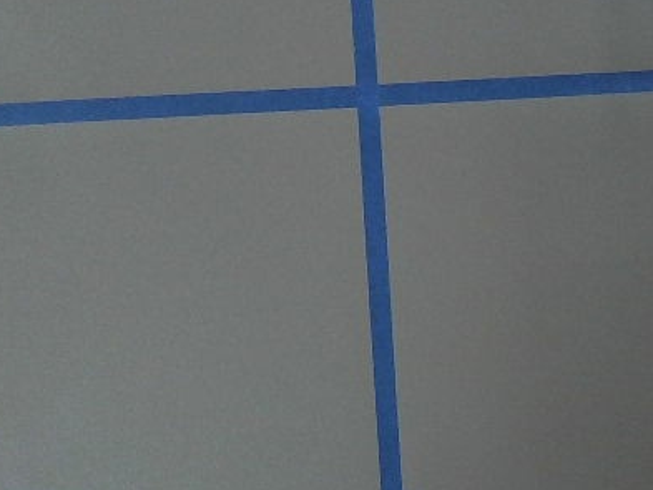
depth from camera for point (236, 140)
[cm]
The camera is 35.4 centimeters from point (236, 140).
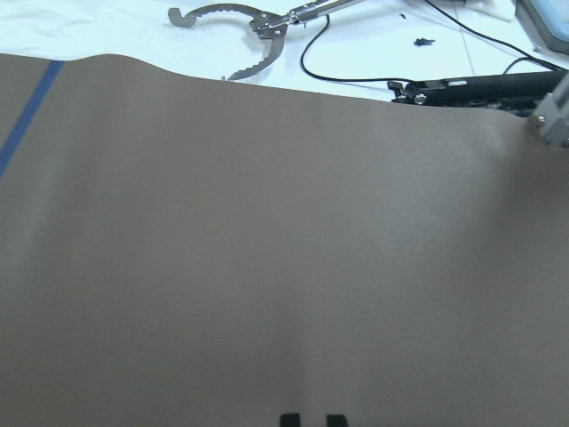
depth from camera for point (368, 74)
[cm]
The camera is 50.8 centimeters from point (368, 74).
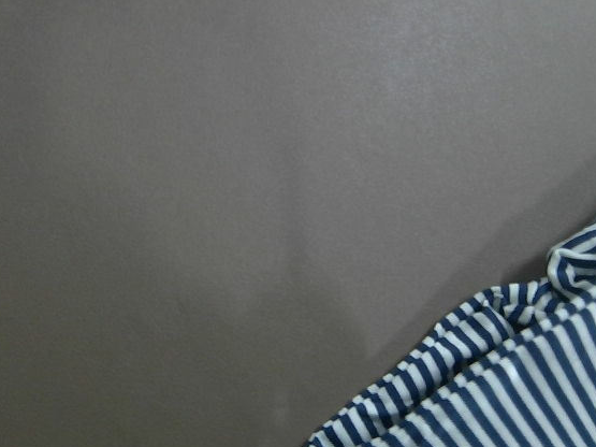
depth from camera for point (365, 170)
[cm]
The camera is 17.6 centimeters from point (365, 170).
